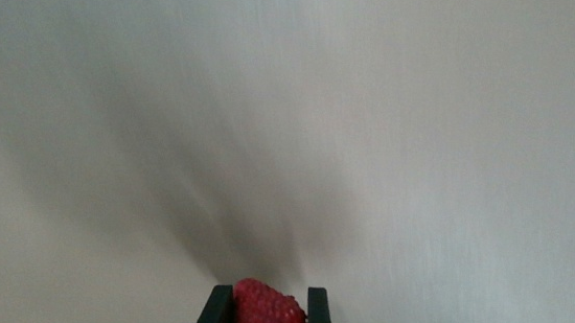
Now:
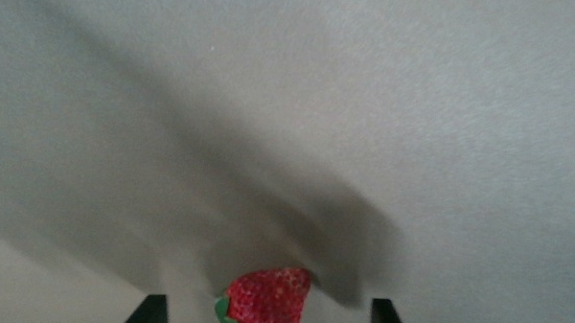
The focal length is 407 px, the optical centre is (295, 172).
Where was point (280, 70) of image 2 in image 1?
[364, 299]
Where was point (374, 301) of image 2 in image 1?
on the gripper
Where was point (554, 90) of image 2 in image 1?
out of view
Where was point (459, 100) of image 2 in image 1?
out of view
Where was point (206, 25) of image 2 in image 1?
[323, 250]
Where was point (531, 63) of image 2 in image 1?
out of view
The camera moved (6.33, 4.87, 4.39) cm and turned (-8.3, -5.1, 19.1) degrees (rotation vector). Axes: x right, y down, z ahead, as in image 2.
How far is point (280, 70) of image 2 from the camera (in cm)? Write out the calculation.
Same point in image 1: (364, 299)
Lens distortion: small
Corrected for the turn = (364, 299) rotated by (8.3, 5.1, -19.1) degrees = (427, 205)
Shift in x = 427 − 280 = 147 px
Pixels from centre = 427 − 295 = 132 px
Depth = (focal length × move right − pixels from centre × move ahead) / shift = (407 × 6.33 − 132 × 4.39) / 147 = (2576.31 − 579.48) / 147 = 1996.83 / 147 = 13.6 cm
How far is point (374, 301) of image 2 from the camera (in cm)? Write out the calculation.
Same point in image 1: it moves with the camera, so can't triangulate
Depth ≈ 14.8 cm
